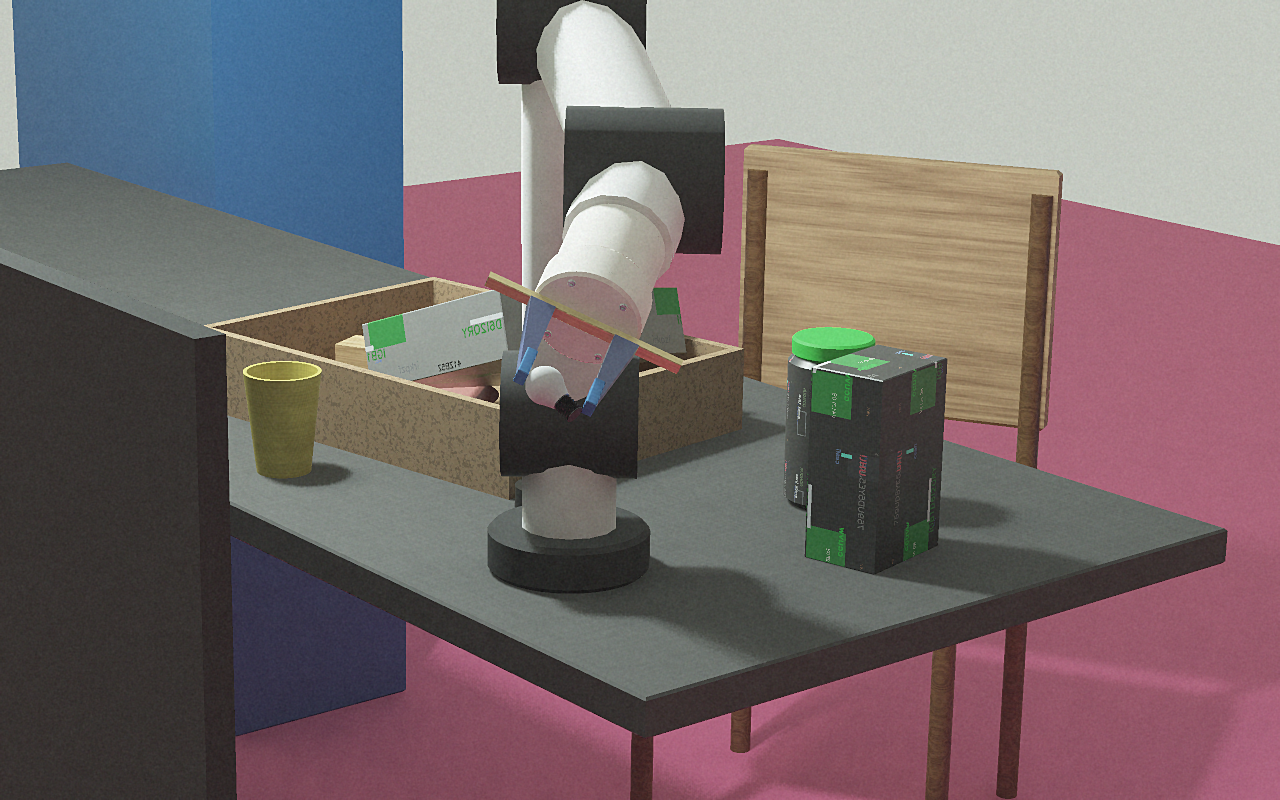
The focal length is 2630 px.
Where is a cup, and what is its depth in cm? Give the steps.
Position in the image: (282, 416)
Edge pixels: (282, 361), (282, 477)
Span in the image = 477 - 361 = 116 px
Physical span ~ 10.3 cm
Distance from the camera = focal length * physical span / span in the image = 2630 * 10.3 / 116 = 233.5 cm
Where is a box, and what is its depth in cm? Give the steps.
Position in the image: (875, 458)
Edge pixels: (868, 572), (880, 345)
Span in the image = sqrt((880 - 868)**2 + (572 - 345)**2) = 227 px
Physical span ~ 17.7 cm
Distance from the camera = focal length * physical span / span in the image = 2630 * 17.7 / 227 = 205.1 cm
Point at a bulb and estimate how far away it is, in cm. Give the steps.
Position in the image: (551, 392)
Edge pixels: (531, 371), (576, 417)
Span in the image = sqrt((576 - 531)**2 + (417 - 371)**2) = 64 px
Physical span ~ 3.7 cm
Distance from the camera = focal length * physical span / span in the image = 2630 * 3.7 / 64 = 152.0 cm
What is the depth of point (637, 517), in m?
2.00
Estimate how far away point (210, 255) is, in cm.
303.2
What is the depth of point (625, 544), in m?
1.95
